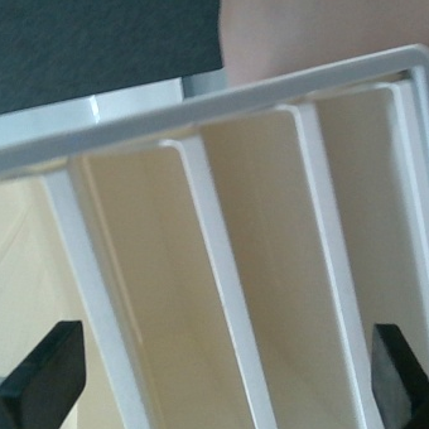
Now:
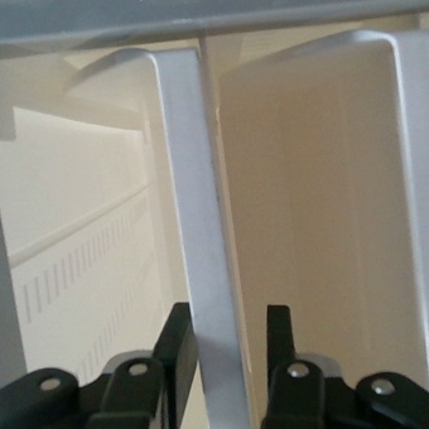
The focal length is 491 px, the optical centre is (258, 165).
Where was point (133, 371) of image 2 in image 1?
on the gripper
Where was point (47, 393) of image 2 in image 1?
on the gripper
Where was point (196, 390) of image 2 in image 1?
[97, 359]
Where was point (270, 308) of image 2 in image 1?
on the gripper
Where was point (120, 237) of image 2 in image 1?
[17, 264]
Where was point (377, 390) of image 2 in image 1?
on the gripper
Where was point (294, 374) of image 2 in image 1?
on the gripper
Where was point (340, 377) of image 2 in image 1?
on the gripper
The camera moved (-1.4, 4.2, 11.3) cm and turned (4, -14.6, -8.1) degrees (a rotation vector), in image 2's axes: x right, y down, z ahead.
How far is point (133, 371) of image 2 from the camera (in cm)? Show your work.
In image 1: it moves with the camera, so can't triangulate
Estimated depth ≈ 11.7 cm
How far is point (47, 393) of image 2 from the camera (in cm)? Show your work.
In image 1: it moves with the camera, so can't triangulate
Estimated depth ≈ 10.7 cm
